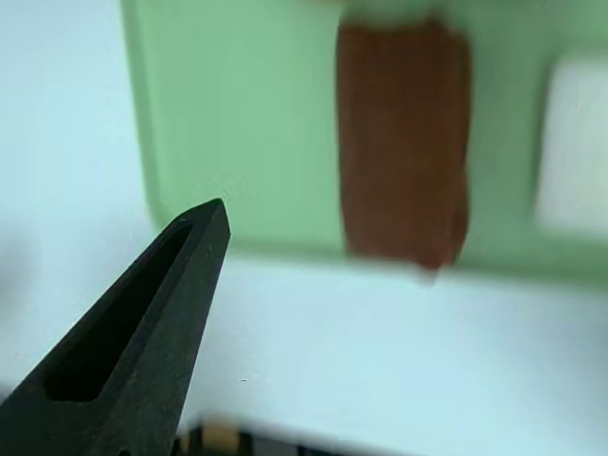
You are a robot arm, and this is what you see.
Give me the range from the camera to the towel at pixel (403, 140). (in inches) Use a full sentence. In this image, the depth of the towel at pixel (403, 140) is roughly 11.7 in.
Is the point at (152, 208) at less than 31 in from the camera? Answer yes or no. Yes.
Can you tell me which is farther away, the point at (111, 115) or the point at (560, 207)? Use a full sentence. Comparing the point at (111, 115) with the point at (560, 207), the object at greater depth is the point at (111, 115).
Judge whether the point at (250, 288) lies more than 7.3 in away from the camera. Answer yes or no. Yes.
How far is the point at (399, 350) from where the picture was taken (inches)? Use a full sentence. Looking through the camera, the point at (399, 350) is about 15.4 in away.
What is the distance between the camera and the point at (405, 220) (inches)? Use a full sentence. Measured from the camera, the point at (405, 220) is 12.2 in away.
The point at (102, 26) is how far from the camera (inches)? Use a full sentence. Seen from the camera, the point at (102, 26) lies at a depth of 18.4 in.
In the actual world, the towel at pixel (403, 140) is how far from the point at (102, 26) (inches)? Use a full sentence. From the towel at pixel (403, 140) to the point at (102, 26) it is 10.9 in.
